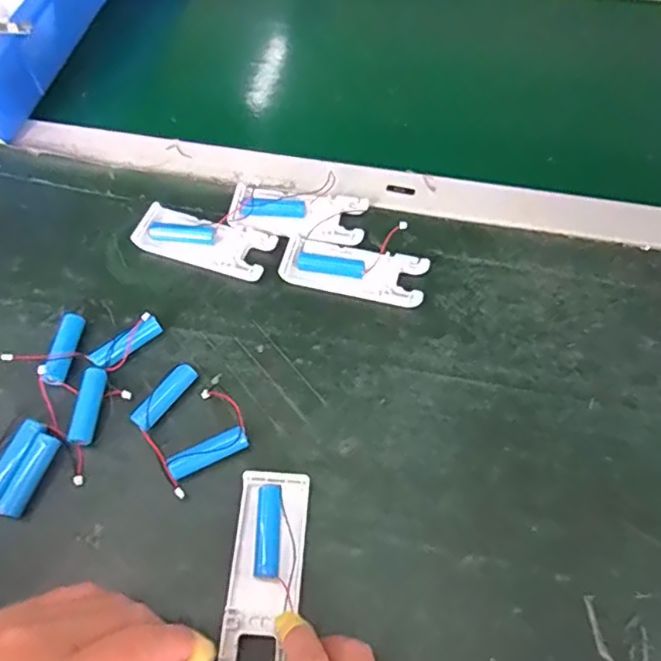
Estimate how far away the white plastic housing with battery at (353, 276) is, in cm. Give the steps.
Edge pixels: (279, 264), (423, 292)
Actual size ≈ 10.9 cm
Apparent size = √((423 − 279)² + (292 − 264)²) = 147 px
Focal length ≈ 560 px
Depth = focal length × actual size ÷ apparent size = 560 × 10.9 ÷ 147 = 41.5 cm
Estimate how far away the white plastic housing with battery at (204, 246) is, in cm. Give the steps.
Edge pixels: (132, 232), (264, 269)
Actual size ≈ 10.4 cm
Apparent size = √((264 − 132)² + (269 − 232)²) = 137 px
Depth = focal length × actual size ÷ apparent size = 560 × 10.4 ÷ 137 = 42.5 cm
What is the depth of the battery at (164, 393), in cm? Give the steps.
Edge pixels: (191, 366), (137, 426)
Actual size ≈ 5.3 cm
Apparent size = √((191 − 137)² + (426 − 366)²) = 81 px
Depth = focal length × actual size ÷ apparent size = 560 × 5.3 ÷ 81 = 36.6 cm
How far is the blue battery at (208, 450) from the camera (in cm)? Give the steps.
Edge pixels: (169, 471), (245, 434)
Actual size ≈ 5.2 cm
Apparent size = √((245 − 169)² + (471 − 434)²) = 85 px
Depth = focal length × actual size ÷ apparent size = 560 × 5.2 ÷ 85 = 34.3 cm
